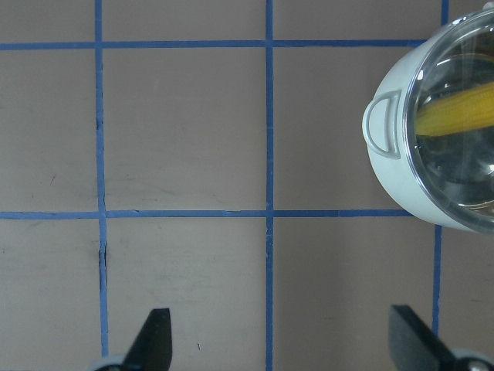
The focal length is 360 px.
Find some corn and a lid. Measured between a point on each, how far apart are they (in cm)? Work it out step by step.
Corn: at (465, 111), depth ~ 41.4 cm
Lid: at (448, 121), depth ~ 41.7 cm
Offset in the image plane ~ 2.2 cm
Depth offset = 41.7 - 41.4 = 0.3 cm
Distance = sqrt(offset in the image plane**2 + depth offset**2) = sqrt(2.2**2 + 0.3**2) = 2.2 cm
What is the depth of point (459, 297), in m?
0.51
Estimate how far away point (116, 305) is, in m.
0.52
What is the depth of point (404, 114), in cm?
36.6
